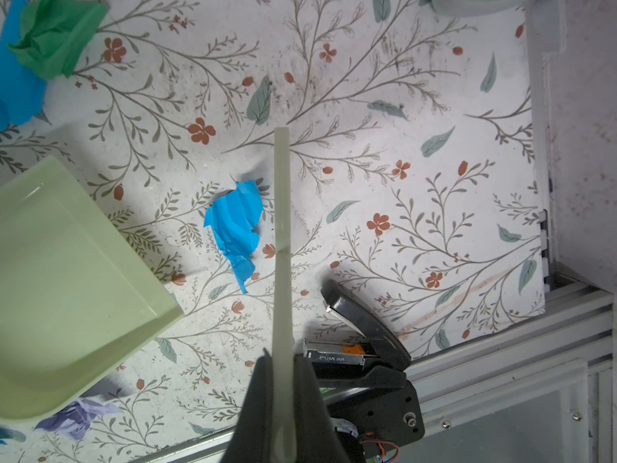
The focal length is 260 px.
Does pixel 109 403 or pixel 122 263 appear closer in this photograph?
pixel 122 263

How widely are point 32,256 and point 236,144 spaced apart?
159 millimetres

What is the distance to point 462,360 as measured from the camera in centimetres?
28.6

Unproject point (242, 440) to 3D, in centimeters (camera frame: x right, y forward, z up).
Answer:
(-1.6, 6.0, -4.5)

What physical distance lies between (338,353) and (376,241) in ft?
0.322

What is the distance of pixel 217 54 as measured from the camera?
17.9 cm

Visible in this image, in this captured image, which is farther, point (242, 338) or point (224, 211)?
point (242, 338)

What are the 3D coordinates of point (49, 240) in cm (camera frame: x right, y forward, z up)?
(-18.0, 16.3, -0.6)

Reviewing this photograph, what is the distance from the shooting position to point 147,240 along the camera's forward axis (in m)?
0.202

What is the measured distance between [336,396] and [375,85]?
10.81 inches

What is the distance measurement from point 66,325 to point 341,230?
223 mm

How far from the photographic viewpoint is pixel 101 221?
0.173 metres

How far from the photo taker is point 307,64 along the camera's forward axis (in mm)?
191

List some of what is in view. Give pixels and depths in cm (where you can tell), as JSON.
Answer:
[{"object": "blue scrap", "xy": [237, 224], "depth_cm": 20.5}, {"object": "thin pale blade", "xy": [282, 192]}, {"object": "black stapler", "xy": [377, 330], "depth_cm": 22.5}, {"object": "dustpan", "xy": [29, 281], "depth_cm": 16.3}, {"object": "green scrap", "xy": [53, 36], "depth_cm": 15.2}]

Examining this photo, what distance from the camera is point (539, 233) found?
0.260 metres

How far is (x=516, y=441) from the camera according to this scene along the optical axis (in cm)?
32.2

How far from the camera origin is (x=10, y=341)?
0.534 ft

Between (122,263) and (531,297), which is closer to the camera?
(122,263)
